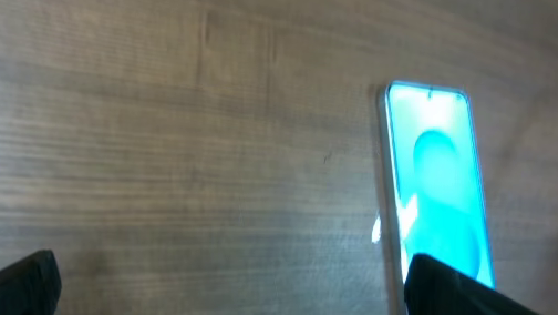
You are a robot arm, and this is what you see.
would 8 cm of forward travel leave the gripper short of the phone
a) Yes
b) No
a
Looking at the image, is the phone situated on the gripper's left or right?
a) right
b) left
a
